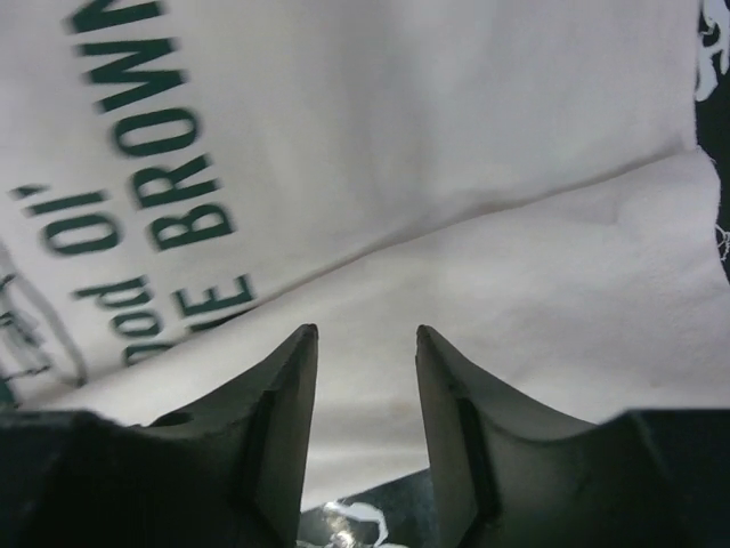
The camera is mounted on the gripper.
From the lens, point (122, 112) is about 15.4 cm away.
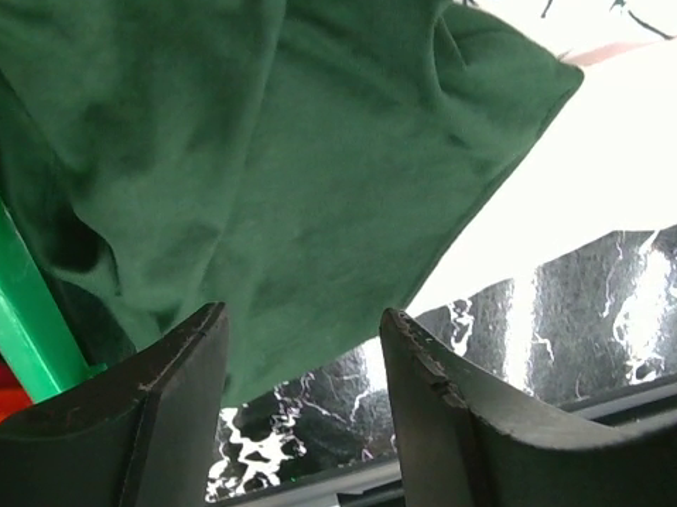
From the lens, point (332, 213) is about 23.7 cm away.
